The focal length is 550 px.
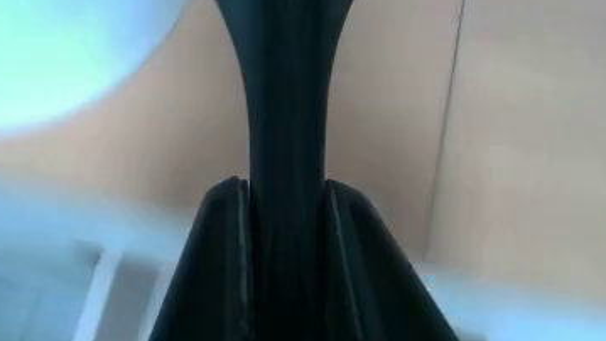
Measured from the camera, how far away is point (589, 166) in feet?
0.694

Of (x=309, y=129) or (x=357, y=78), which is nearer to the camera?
(x=309, y=129)

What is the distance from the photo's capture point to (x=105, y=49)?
218 millimetres

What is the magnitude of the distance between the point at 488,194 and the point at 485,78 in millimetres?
49

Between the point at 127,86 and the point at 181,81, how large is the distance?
23mm

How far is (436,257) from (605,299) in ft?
0.186

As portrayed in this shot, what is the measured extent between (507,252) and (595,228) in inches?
1.24

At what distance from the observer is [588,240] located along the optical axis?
0.658 ft

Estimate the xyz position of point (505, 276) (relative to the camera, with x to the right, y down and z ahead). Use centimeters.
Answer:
(7.0, 3.7, 19.8)

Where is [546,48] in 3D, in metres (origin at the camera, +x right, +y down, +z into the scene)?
(0.095, -0.048, 0.233)

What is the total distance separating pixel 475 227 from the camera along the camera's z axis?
20.3 cm

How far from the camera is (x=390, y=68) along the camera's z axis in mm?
229

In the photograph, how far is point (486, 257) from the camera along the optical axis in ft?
0.653

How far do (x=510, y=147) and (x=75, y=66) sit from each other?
0.169 metres

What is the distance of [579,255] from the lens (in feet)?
0.652

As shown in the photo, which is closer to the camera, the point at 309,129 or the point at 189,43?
the point at 309,129

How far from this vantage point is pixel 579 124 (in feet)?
0.717

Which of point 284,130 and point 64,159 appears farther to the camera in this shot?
point 64,159

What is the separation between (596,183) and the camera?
0.685 feet

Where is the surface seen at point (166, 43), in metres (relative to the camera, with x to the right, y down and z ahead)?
(-0.059, -0.054, 0.235)

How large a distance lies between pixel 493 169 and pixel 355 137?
0.052m
